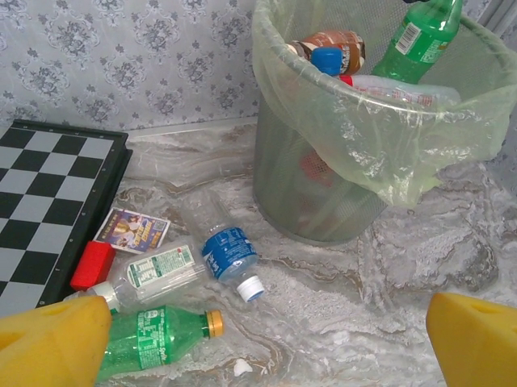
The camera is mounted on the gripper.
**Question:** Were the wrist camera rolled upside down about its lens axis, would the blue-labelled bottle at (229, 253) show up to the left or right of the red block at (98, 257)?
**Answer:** Left.

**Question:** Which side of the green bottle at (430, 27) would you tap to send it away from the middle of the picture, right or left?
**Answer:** Left.

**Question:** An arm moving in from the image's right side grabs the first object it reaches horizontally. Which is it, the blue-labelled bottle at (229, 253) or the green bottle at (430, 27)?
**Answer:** The green bottle.

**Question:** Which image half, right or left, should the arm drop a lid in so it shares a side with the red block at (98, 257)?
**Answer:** Left.

